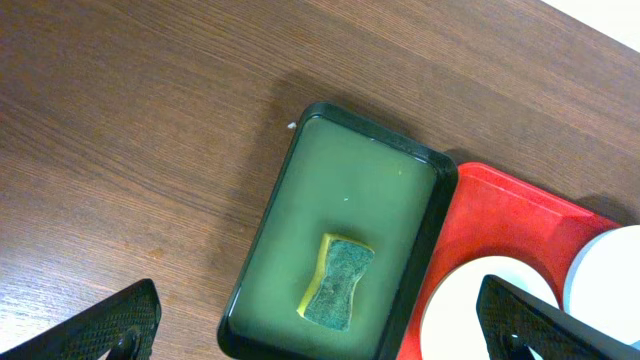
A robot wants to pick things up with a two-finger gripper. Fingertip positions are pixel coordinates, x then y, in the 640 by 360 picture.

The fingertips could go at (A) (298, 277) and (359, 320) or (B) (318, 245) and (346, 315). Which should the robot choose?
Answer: A

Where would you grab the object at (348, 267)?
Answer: [[305, 269], [360, 287]]

